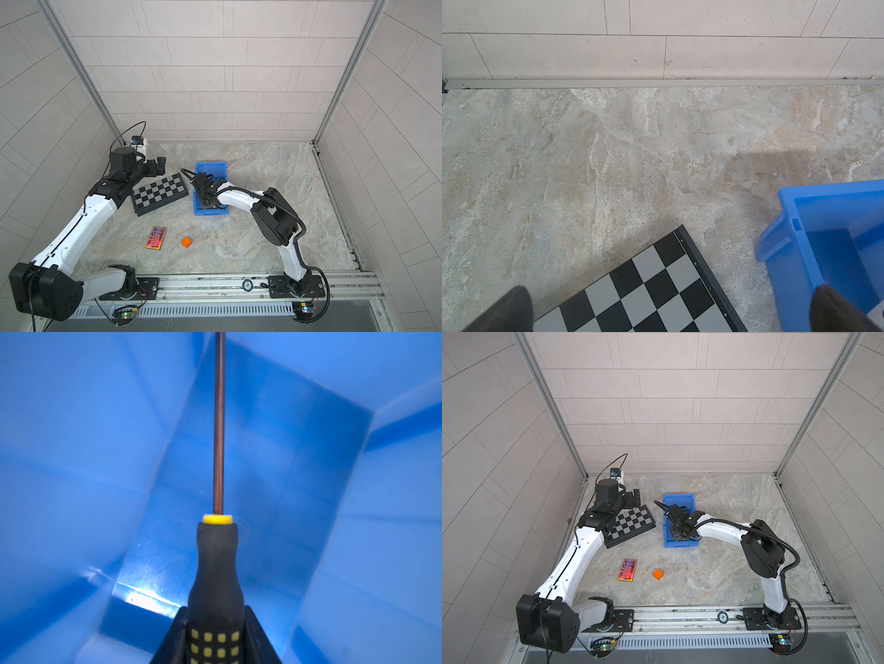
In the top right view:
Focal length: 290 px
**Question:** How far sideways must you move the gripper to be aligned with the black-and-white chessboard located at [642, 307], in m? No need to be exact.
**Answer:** Left by 0.03 m

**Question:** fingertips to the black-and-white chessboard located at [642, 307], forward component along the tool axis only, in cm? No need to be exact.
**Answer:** 12 cm

